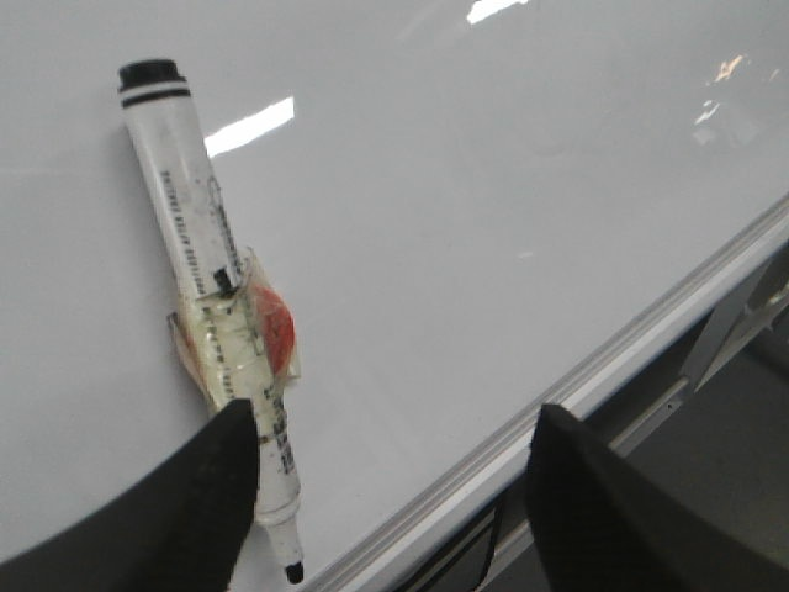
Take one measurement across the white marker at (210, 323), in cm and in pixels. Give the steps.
Real span ≈ 2.4 cm
Edge pixels: (174, 332), (261, 312)
Span in pixels = √((261 - 174)² + (332 - 312)²) = 89 px
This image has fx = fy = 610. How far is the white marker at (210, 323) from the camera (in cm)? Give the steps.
Distance = focal length × real span / span in pixels = 610 × 2.4 / 89 = 16.4 cm
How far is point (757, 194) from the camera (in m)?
0.277
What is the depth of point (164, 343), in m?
0.164
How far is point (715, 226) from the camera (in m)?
0.266
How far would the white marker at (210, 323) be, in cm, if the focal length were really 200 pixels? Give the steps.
Distance = focal length × real span / span in pixels = 200 × 2.4 / 89 = 5.4 cm
